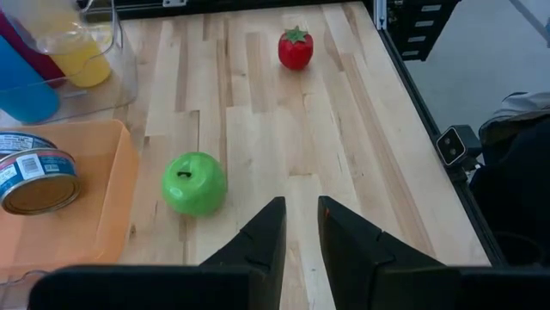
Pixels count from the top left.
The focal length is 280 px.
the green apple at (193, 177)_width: 0.08 meters
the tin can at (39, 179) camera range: 0.32 meters
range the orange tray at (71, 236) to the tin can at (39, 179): 0.09 meters
